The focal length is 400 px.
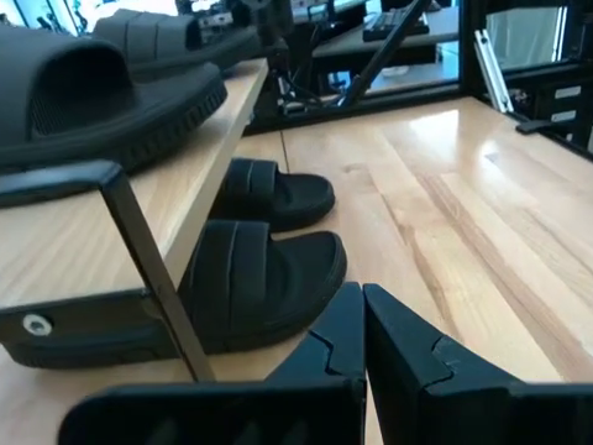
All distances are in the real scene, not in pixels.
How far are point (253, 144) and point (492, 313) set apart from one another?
49.0 cm

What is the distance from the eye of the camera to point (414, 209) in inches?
15.79

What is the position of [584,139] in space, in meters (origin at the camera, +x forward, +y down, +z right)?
(0.711, -0.157, 0.543)

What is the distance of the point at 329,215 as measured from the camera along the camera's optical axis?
1.392ft

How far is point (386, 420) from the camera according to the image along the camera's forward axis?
3.06 inches

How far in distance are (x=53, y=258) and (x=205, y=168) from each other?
8.1 cm

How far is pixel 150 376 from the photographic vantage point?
0.920 feet

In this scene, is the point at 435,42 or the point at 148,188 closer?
the point at 148,188

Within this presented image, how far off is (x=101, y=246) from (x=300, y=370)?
0.337ft

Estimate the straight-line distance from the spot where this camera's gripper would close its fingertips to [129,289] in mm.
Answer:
66

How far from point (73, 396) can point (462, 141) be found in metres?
0.502

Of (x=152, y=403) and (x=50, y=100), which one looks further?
(x=50, y=100)

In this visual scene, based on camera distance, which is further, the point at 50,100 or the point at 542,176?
the point at 542,176

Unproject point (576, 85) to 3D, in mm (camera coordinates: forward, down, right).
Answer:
(671, -242, 496)

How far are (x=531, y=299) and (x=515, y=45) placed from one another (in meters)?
3.971

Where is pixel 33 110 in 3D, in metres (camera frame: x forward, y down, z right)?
(0.176, -0.047, -0.110)

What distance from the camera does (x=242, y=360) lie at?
0.276 meters

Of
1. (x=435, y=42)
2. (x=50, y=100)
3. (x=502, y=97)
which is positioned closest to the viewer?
(x=50, y=100)

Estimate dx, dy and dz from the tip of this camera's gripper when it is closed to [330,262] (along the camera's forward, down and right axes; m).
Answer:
(0.209, 0.012, 0.009)

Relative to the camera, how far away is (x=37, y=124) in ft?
0.586

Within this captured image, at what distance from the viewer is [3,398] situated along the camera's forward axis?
29.0cm

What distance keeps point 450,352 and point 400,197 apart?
0.376m

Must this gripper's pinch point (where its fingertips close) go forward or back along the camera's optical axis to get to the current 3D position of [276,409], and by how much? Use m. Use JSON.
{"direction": "back", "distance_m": 0.074}

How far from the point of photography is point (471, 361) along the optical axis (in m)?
0.062

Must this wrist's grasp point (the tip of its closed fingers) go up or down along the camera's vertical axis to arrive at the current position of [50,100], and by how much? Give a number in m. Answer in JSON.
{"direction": "up", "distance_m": 0.075}

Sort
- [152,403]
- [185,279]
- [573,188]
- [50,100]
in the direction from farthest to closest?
[573,188]
[185,279]
[50,100]
[152,403]

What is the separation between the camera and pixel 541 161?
43.7 cm
